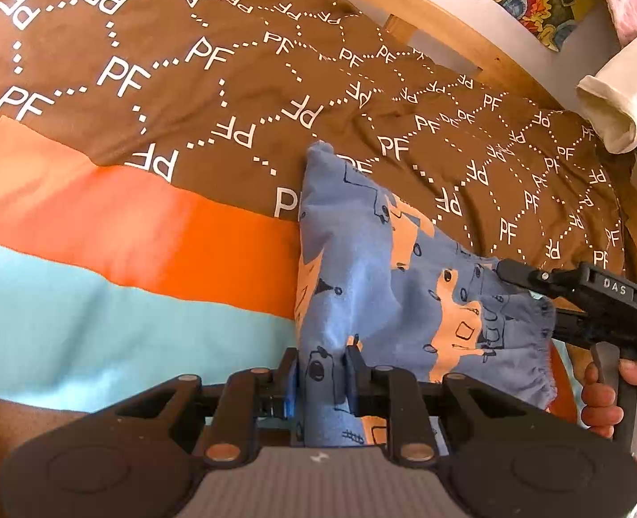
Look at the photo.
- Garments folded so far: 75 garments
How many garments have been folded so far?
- 75 garments
- What's the camera depth reading for the spot at (424, 108)? A rough figure will do.
- approximately 370 mm
- How far away does the spot at (473, 103) sit from the point where this was shot? A rough figure will do.
- approximately 433 mm
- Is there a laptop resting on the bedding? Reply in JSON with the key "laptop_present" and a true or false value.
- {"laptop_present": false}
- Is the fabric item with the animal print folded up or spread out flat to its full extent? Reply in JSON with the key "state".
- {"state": "folded up"}
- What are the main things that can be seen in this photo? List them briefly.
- Patterned bedding, a blue garment with orange animals, black grippers, a hand
- how far away is the spot at (229, 79) from the camera in this shot
A rough figure will do.
- approximately 217 mm
- Tell me how far into the scene the gathered waistband seen at (536, 350) sits, measured from the camera. A rough figure will do.
- approximately 195 mm
